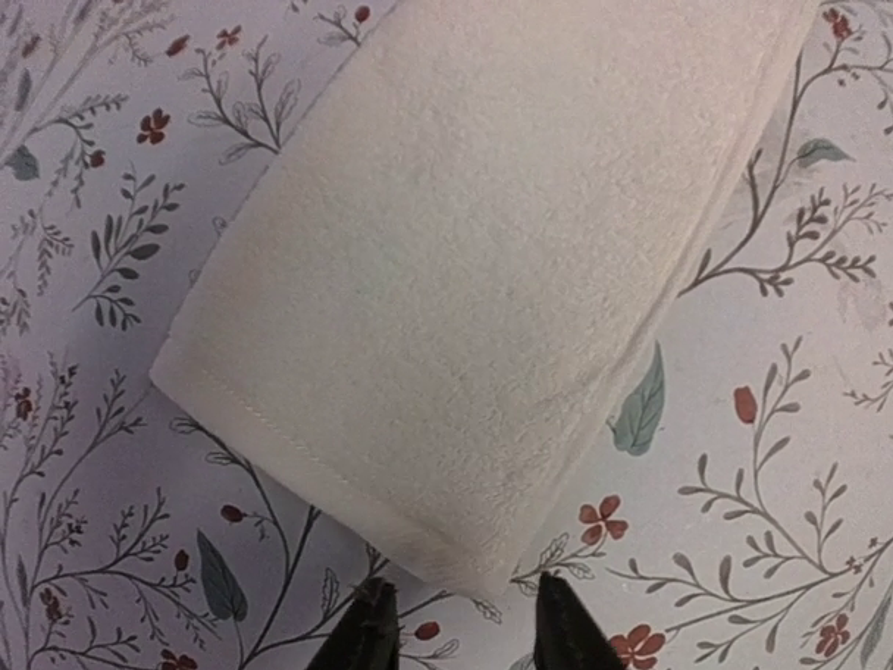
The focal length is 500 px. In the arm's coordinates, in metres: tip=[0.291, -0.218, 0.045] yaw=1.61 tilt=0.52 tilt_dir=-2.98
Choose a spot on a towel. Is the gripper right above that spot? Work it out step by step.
Towel: at (416, 323)
Spot straight below the gripper: (477, 538)
Gap right in the image ≈ -0.016 m
Gap up in the image ≈ 0.061 m
Image right, in the arm's axes = (cos(yaw), sin(yaw)) = (cos(1.61), sin(1.61)) = (-0.039, 0.999)
Image up, in the arm's axes = (-sin(yaw), cos(yaw)) = (-0.999, -0.039)
Move = gap right × image right + gap up × image up = -0.016 × (-0.039, 0.999) + 0.061 × (-0.999, -0.039) = (-0.060, -0.018) m
New position = tip + move = (0.291, -0.218) + (-0.060, -0.018) = (0.231, -0.236) m
Distance to move = √((-0.060)² + (-0.018)²) = 0.063 m
Lined up (within 0.02 m)? 0.063 ≥ 0.02, so no
